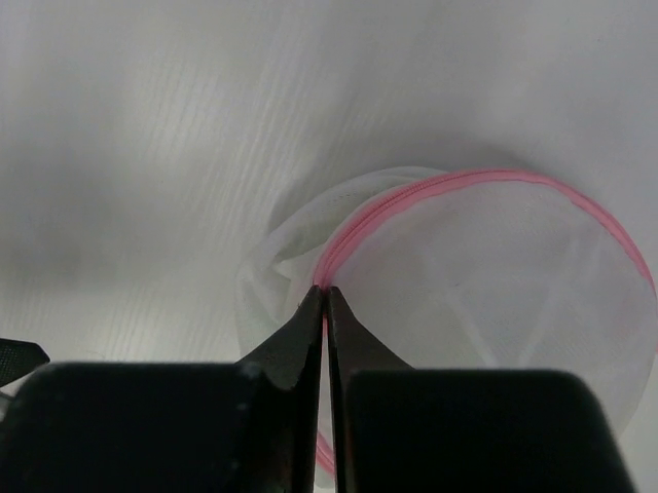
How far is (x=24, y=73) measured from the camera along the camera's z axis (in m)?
0.201

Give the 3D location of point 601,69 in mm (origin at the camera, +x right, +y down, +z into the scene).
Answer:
(117, -76, 172)

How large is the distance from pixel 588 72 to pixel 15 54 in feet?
0.886

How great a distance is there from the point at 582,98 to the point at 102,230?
25.2cm

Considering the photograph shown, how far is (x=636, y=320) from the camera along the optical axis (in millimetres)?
203

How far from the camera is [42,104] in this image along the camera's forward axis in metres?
0.205

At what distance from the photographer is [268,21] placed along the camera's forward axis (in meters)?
0.180

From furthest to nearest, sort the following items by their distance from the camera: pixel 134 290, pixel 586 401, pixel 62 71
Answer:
pixel 134 290 > pixel 62 71 > pixel 586 401

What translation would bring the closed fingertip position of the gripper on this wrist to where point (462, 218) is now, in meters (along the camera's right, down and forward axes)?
(0.065, -0.031, 0.042)

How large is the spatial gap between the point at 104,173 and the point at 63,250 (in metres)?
0.058

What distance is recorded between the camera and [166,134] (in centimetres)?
20.3

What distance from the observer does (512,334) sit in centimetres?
21.0

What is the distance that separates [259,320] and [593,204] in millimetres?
181

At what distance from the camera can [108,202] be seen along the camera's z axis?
0.721 ft

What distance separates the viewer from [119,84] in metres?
0.197

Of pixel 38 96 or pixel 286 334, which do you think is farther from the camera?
pixel 38 96

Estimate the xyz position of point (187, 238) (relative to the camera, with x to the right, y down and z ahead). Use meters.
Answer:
(-0.079, -0.004, 0.221)

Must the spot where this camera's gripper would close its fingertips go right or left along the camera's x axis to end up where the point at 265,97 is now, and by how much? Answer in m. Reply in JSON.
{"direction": "left", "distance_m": 0.028}

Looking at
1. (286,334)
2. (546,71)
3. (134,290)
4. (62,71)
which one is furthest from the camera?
(134,290)

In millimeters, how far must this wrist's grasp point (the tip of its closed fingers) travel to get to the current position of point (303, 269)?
67

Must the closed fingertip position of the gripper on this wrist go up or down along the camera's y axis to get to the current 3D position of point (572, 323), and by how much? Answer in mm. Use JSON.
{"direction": "down", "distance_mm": 22}

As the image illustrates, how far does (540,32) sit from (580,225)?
8.9 centimetres

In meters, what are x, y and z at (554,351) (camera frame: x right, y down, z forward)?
(0.118, 0.056, 0.210)

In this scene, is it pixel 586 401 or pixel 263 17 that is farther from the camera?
pixel 263 17

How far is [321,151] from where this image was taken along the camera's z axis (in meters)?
0.197

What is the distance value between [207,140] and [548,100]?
0.161 m

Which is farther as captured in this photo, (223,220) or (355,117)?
(223,220)
